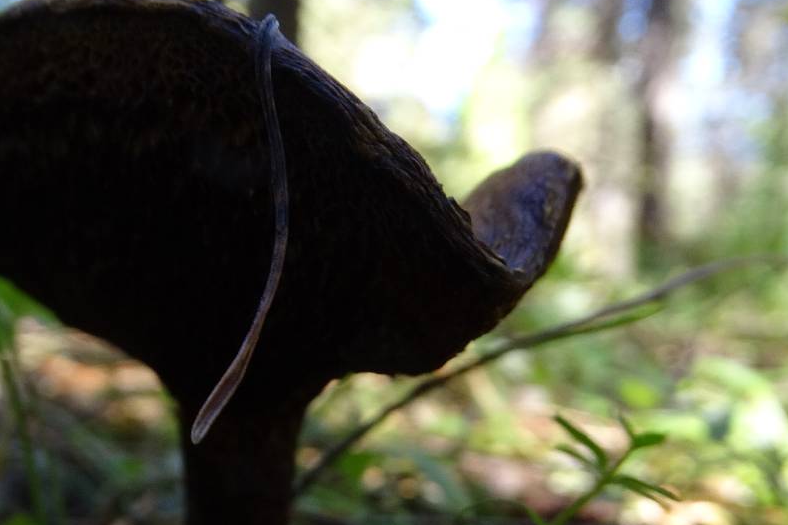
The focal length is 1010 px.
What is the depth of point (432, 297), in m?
0.093
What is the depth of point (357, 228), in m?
0.091
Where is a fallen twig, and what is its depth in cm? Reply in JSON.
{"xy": [545, 335], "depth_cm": 13.6}
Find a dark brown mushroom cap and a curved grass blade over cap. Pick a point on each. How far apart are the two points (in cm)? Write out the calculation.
Dark brown mushroom cap: at (187, 197), depth ~ 9.7 cm
Curved grass blade over cap: at (278, 235), depth ~ 8.6 cm
Gap in the image plane ~ 0.9 cm
Depth gap = 9.7 - 8.6 = 1.1 cm
Distance = sqrt(gap in the image plane**2 + depth gap**2) = sqrt(0.9**2 + 1.1**2) = 1.4 cm
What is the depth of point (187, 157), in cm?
9.4
